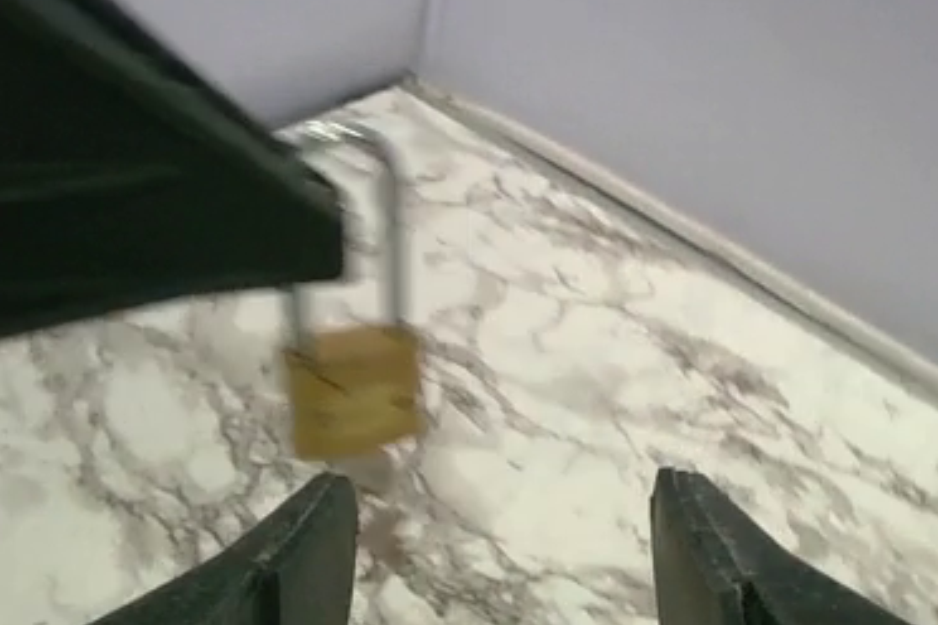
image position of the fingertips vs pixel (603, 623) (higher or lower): higher
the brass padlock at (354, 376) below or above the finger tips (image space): above
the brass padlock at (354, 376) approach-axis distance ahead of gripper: 2 in
